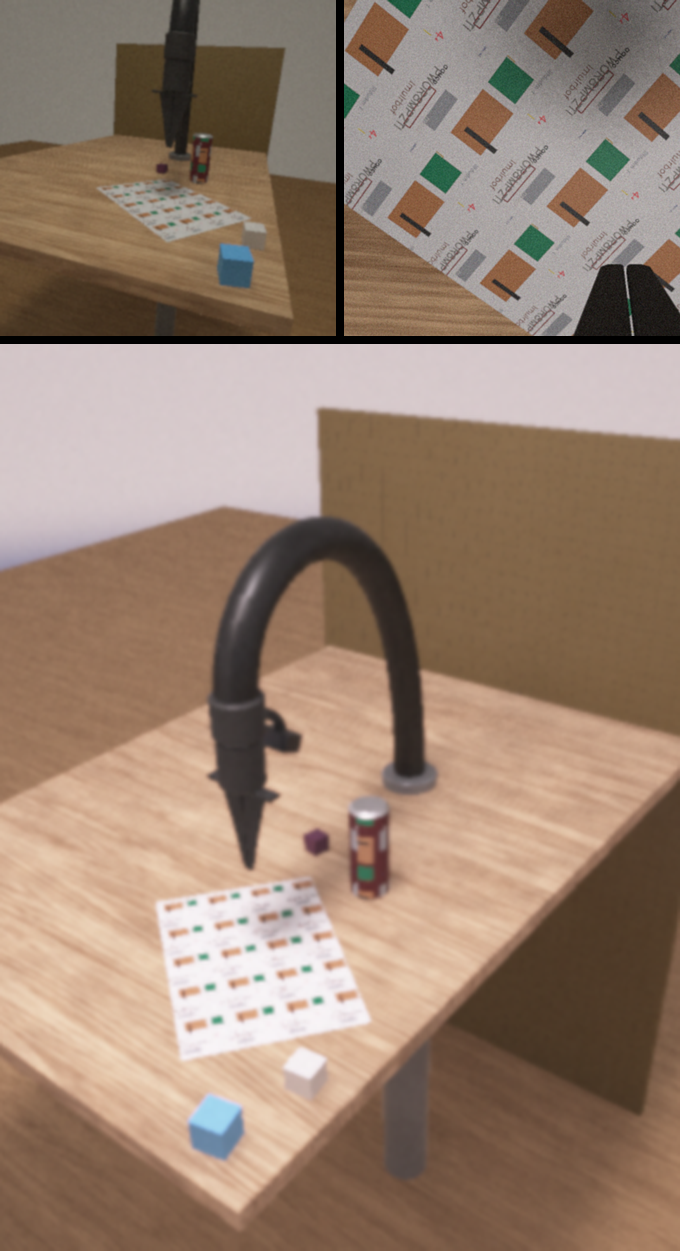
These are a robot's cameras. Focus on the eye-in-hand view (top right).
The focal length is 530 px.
Input: Along the approach axis, how far is the sheet of paper ahead of the jaws? (Unit: mm) Tell me briefly.
Output: Looks like 118 mm.
